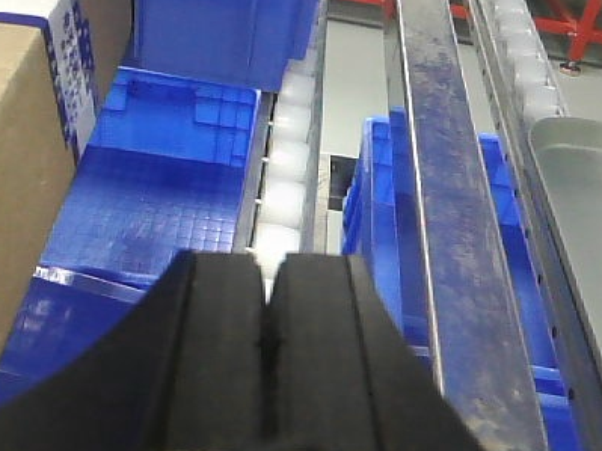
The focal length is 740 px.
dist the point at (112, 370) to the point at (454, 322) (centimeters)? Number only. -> 25.6
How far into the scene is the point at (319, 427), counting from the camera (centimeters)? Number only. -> 8.0
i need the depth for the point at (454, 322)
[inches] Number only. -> 12.7
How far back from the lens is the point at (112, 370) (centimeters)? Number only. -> 8.3
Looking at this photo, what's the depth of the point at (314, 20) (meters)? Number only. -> 0.416
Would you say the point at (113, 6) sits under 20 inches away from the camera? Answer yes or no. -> Yes
